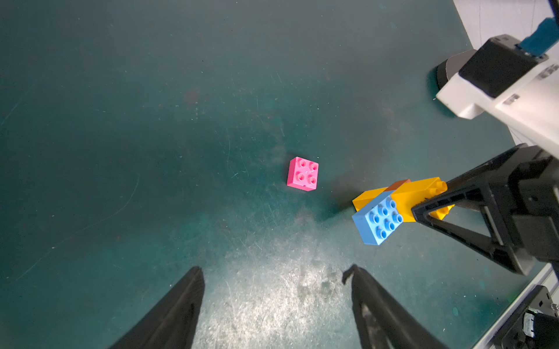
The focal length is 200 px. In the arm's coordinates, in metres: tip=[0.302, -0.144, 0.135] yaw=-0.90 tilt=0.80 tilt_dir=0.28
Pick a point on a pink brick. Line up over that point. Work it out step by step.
Pink brick: pixel (302, 173)
Going straight down, the gripper lands at: (235, 252)
Offset right in the image ≈ 0.071 m
Offset up in the image ≈ 0.080 m
Image right, in the arm's axes = (cos(yaw), sin(yaw)) = (cos(-0.90), sin(-0.90)) = (0.622, -0.783)
Image up, in the arm's axes = (-sin(yaw), cos(yaw)) = (0.783, 0.622)
Move = offset right × image right + offset up × image up = 0.071 × (0.622, -0.783) + 0.080 × (0.783, 0.622) = (0.107, -0.006) m
Target = tip + move = (0.302, -0.144) + (0.107, -0.006) = (0.409, -0.150) m
Length of the move = √(0.107² + (-0.006)²) = 0.107 m
Lined up to begin with (within 0.02 m)? 0.107 ≥ 0.02, so no
